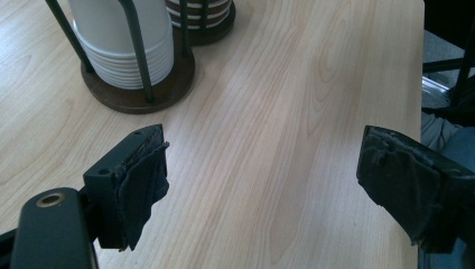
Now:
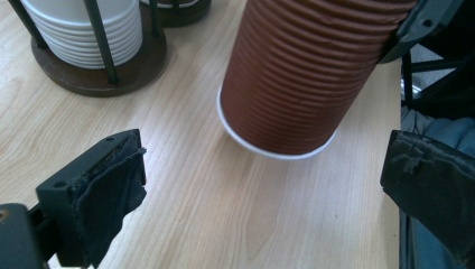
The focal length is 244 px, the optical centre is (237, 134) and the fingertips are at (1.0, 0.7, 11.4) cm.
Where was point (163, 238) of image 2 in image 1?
[195, 241]
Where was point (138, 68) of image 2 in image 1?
[170, 87]
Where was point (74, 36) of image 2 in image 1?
[118, 64]
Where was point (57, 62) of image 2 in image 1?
[102, 84]
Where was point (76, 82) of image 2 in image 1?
[118, 102]
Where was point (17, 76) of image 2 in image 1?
[69, 97]
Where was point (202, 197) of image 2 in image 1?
[229, 205]
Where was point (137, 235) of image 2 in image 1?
[173, 239]
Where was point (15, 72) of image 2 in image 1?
[68, 93]
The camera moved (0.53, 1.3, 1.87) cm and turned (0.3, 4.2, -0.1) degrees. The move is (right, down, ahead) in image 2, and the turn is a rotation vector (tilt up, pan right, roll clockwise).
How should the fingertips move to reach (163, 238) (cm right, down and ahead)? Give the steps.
Same point in image 1: (195, 241)
Lens distortion: small, but the parallax is too slight for a reliable depth
Estimated depth: about 17.2 cm
Right of the camera = (x - centre x) * depth / focal length = (163 - 237) * 17.2 / 244 = -5.2 cm
Down from the camera = (y - centre y) * depth / focal length = (238 - 134) * 17.2 / 244 = 7.3 cm
Offset = (right, down, depth) - fingertips = (-5.2, 7.3, 17.2) - (1.0, 0.7, 11.4) = (-6.2, 6.6, 5.8) cm
Between the fingers? no
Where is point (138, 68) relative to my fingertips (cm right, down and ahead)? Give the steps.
Same point in image 1: (170, 87)
Lens distortion: small
Corrected for the turn = (170, 87) rotated by (-0.3, -4.2, 0.1) degrees = (150, 87)
Shift in y = 87 - 68 = 19 px
Pixels from centre = 87 - 134 = -47 px
Depth = (focal length * move down - pixels from centre * move ahead) / shift = (244 * 1.3 - (-47) * 1.87) / 19 = (317.2 - (-87.89)) / 19 = 405.09 / 19 = 21.3 cm
Right of the camera = (x - centre x) * depth / focal length = (138 - 237) * 21.3 / 244 = -8.6 cm
Down from the camera = (y - centre y) * depth / focal length = (68 - 134) * 21.3 / 244 = -5.8 cm
Offset = (right, down, depth) - fingertips = (-8.6, -5.8, 21.3) - (1.0, 0.7, 11.4) = (-9.6, -6.5, 9.9) cm
Between the fingers? no
